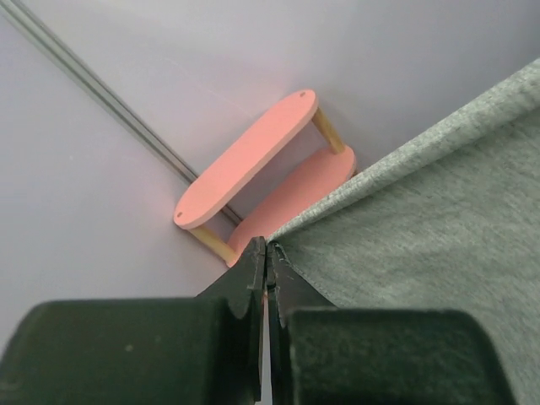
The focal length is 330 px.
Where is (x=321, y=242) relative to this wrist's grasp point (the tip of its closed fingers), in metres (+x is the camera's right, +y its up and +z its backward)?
(0.025, 0.002, -0.001)

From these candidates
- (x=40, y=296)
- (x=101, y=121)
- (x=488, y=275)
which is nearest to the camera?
(x=488, y=275)

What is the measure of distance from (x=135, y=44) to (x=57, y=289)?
20.22 inches

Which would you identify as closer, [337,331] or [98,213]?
[337,331]

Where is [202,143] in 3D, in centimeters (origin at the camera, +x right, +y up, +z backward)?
(-17.2, 15.3, -81.5)

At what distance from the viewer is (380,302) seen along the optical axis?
17.5 cm

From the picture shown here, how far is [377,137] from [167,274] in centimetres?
61.1

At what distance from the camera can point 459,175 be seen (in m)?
0.111

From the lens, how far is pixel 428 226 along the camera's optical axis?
130 millimetres

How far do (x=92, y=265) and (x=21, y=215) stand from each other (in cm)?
10.9

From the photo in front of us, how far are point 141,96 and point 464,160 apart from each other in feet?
2.483

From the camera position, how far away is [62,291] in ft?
1.349

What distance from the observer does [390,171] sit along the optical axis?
0.112 m

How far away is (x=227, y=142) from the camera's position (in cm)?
82.0

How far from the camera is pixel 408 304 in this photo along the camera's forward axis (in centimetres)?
16.8

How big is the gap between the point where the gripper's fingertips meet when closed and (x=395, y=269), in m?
0.061

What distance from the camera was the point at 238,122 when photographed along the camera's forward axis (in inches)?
31.29

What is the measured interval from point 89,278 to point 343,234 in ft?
1.406

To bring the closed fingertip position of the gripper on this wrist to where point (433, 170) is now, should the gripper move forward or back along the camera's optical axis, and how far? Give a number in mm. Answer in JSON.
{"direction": "back", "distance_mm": 36}

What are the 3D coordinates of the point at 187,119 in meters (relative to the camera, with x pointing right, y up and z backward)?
(-0.198, 0.204, -0.776)

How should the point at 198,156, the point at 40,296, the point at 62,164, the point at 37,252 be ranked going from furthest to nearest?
the point at 198,156, the point at 62,164, the point at 37,252, the point at 40,296

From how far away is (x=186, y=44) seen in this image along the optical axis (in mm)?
684

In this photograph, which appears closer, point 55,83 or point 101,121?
point 55,83

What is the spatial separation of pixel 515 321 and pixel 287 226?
0.115m

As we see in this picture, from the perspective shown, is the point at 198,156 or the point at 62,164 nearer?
the point at 62,164

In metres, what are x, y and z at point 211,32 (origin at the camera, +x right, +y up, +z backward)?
(-0.124, 0.359, -0.677)

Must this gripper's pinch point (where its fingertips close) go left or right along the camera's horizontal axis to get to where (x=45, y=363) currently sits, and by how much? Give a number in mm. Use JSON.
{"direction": "left", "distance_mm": 19}
